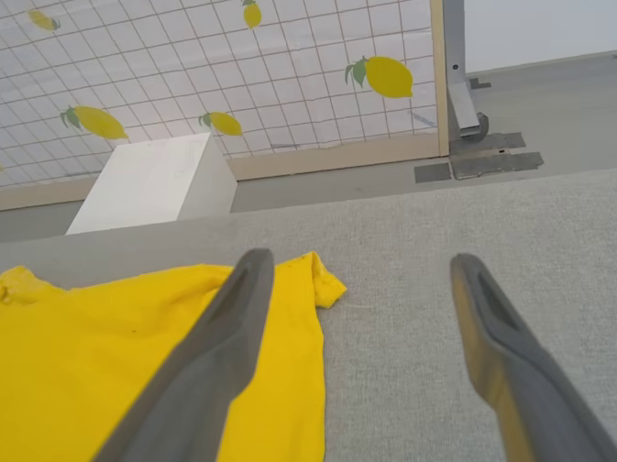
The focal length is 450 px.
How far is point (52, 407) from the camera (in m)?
0.308
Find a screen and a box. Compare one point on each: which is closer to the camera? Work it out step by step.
Screen: at (124, 32), depth: about 76.4 cm
Box: at (151, 183), depth: about 84.0 cm
Compare the depths: 76.4 < 84.0
Answer: screen
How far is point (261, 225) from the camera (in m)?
0.404
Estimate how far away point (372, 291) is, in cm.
32.7
